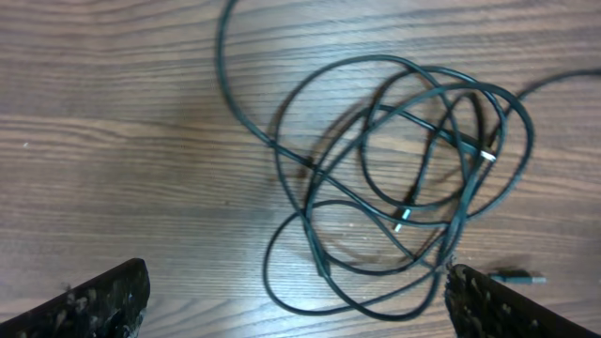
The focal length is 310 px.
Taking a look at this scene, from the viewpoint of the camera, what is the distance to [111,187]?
0.251 meters

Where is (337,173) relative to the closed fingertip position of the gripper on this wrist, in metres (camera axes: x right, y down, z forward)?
(0.032, -0.030, 0.171)

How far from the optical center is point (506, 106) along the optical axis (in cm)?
26.5

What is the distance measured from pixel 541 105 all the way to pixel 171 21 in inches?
12.49

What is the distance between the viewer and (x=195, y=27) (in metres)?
0.228

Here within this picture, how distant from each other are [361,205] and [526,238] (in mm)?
177

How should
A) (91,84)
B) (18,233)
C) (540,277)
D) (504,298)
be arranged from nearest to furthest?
(504,298) < (91,84) < (18,233) < (540,277)

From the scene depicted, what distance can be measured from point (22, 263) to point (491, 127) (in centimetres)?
42.6

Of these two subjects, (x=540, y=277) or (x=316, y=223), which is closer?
(x=316, y=223)

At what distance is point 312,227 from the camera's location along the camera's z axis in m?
0.272

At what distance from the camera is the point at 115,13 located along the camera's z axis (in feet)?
0.726

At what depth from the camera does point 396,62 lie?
0.248 meters

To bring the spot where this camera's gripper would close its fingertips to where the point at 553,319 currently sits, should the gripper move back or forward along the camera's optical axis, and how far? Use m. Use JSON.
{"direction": "back", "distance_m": 0.033}

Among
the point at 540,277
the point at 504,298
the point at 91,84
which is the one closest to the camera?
the point at 504,298

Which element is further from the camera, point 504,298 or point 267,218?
point 267,218

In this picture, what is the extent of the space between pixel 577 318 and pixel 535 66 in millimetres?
281

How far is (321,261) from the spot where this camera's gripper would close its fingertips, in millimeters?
189

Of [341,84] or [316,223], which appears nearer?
[341,84]

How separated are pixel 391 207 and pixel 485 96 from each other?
125 millimetres

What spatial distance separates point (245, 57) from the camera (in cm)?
23.7

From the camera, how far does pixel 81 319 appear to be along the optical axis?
0.218ft

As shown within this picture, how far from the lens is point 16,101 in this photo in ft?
0.753

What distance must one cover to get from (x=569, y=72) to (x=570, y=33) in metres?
0.032

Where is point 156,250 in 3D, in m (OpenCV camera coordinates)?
(-0.128, 0.071, 0.268)

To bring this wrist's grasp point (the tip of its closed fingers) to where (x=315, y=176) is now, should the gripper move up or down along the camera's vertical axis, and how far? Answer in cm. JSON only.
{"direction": "up", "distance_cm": 2.8}

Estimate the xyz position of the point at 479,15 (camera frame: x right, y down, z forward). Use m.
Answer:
(0.144, -0.125, 0.245)

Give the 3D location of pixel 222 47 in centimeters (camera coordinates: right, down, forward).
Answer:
(-6.1, -9.3, 23.2)
